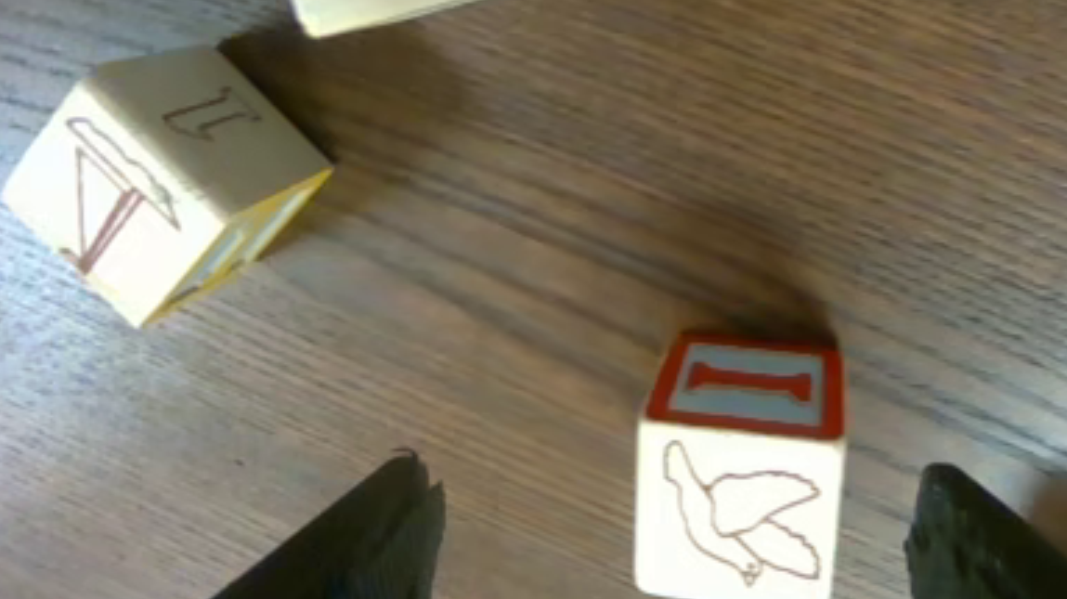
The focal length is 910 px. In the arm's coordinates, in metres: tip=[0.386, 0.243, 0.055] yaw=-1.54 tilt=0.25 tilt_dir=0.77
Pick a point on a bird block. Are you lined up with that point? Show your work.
Bird block: at (742, 419)
Where the gripper would land: (731, 292)
Offset right in the picture ≈ 0.005 m
Offset up in the picture ≈ -0.008 m
Picture right, in the arm's axes = (cos(yaw), sin(yaw)) = (cos(-1.54), sin(-1.54)) = (0.031, -1.000)
Picture up, in the arm's axes = (-sin(yaw), cos(yaw)) = (1.000, 0.031)
Move = offset right * picture right + offset up * picture up = 0.005 * (0.031, -1.000) + (-0.008) * (1.000, 0.031) = (-0.008, -0.005) m
Target = tip + move = (0.386, 0.243) + (-0.008, -0.005) = (0.378, 0.238) m
Distance to move = sqrt((-0.008)^2 + (-0.005)^2) = 0.009 m
Lined up (within 0.02 m)? 0.009 < 0.02, so yes
